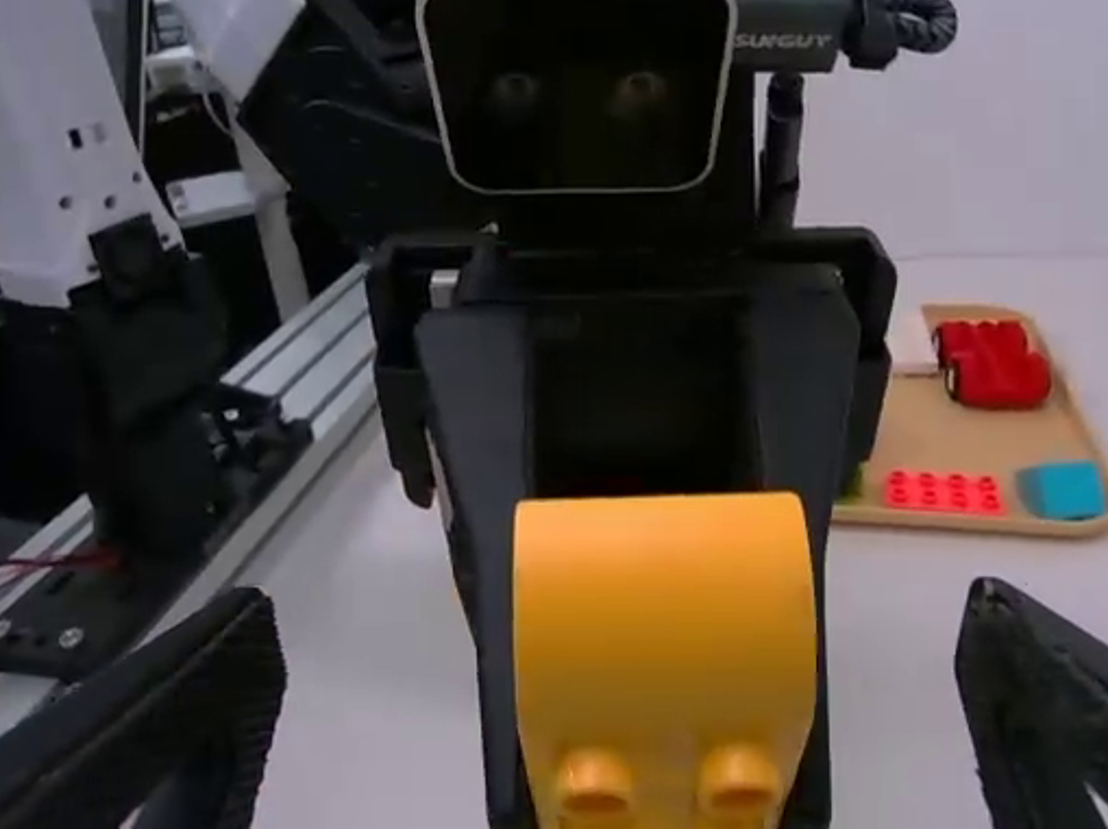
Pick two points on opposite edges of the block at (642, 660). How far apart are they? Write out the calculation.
Physical size ≈ 3.1 cm
Edges: (514, 660), (815, 660)
Size in pixels = 815 − 514 = 301 px
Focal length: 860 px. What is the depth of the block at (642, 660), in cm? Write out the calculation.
Depth = focal length × physical size ÷ size in pixels = 860 × 3.1 ÷ 301 = 8.9 cm
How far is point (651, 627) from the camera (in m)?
0.09
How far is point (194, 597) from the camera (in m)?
0.43
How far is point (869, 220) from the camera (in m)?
0.79
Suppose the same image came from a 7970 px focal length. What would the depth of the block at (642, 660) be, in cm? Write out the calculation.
Depth = focal length × physical size ÷ size in pixels = 7970 × 3.1 ÷ 301 = 82.1 cm
